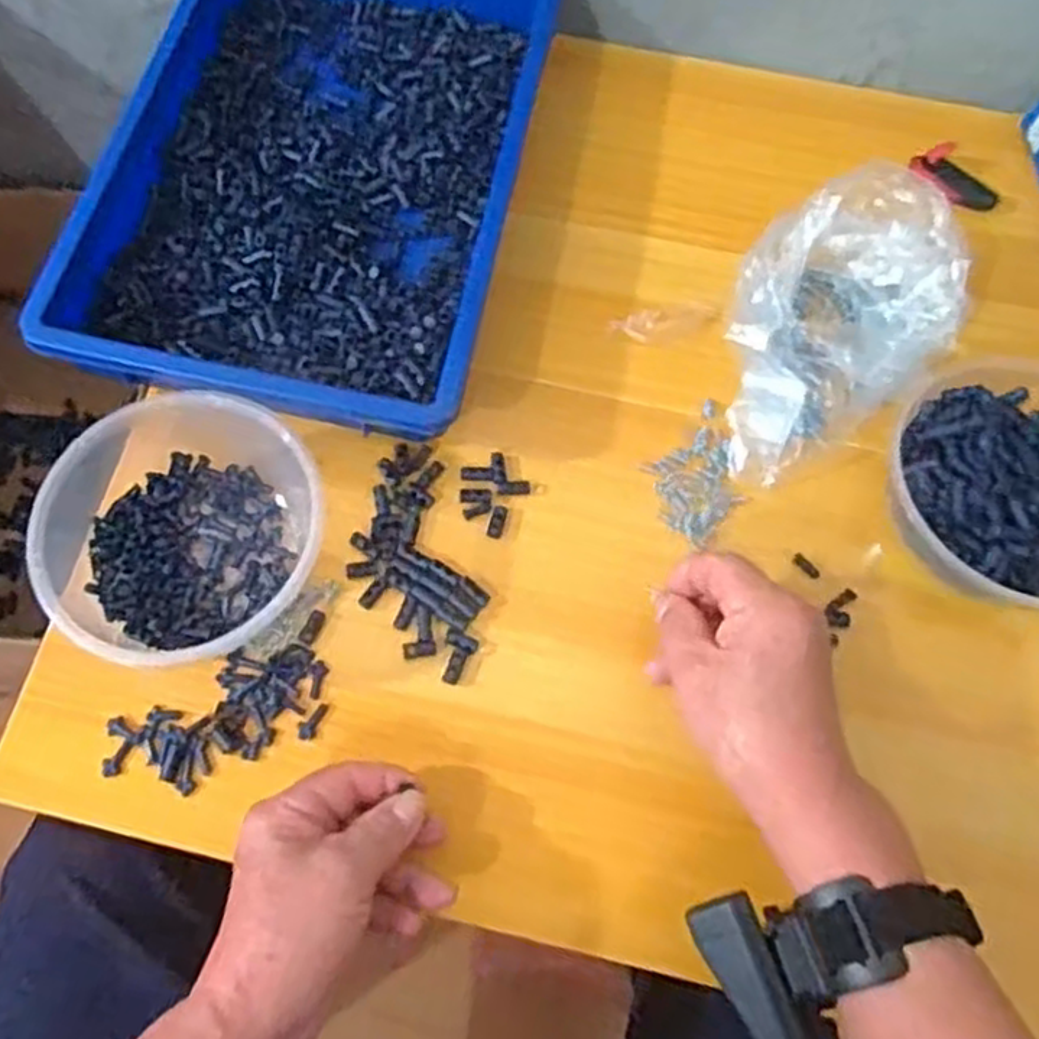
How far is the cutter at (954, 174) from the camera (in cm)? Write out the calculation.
Opposite edges: (927, 150), (990, 212)
True size across the view ≈ 5.8 cm
Apparent size = √((990 - 927)² + (212 - 150)²) = 88 px
Focal length ≈ 950 px
Distance = focal length × true size / apparent size = 950 × 5.8 / 88 = 62.6 cm
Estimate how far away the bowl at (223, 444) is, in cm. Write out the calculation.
Opposite edges: (27, 529), (322, 529)
True size across the view ≈ 15.7 cm
Apparent size = 322 - 27 = 295 px
Distance = focal length × true size / apparent size = 950 × 15.7 / 295 = 50.6 cm
